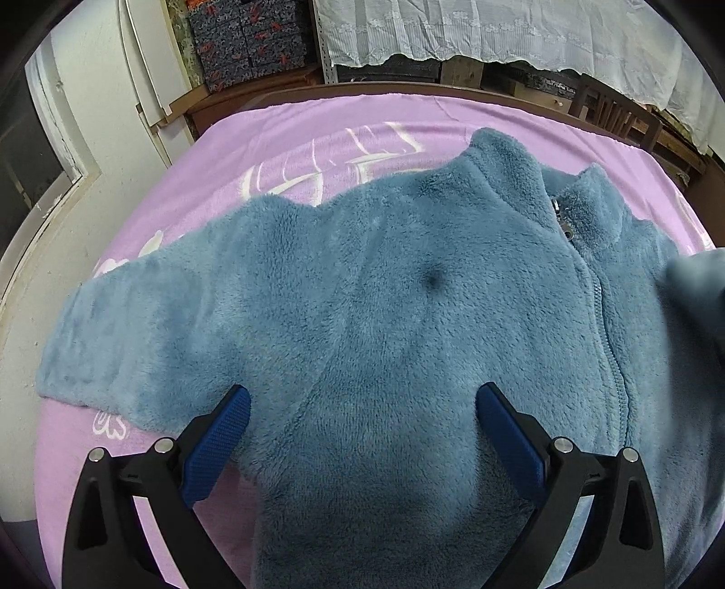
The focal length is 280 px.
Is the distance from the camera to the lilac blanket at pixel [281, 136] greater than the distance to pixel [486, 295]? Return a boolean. True
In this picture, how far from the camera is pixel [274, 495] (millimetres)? I'd estimate 86 millimetres.
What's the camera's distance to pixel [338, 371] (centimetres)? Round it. Pixel [338, 371] sits about 11 centimetres away.
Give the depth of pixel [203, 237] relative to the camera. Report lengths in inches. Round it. It's roughly 6 inches from the lens.
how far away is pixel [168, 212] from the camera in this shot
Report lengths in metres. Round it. Approximately 0.21 metres.
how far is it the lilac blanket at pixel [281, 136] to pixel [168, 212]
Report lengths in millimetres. Best guess: 154 millimetres.
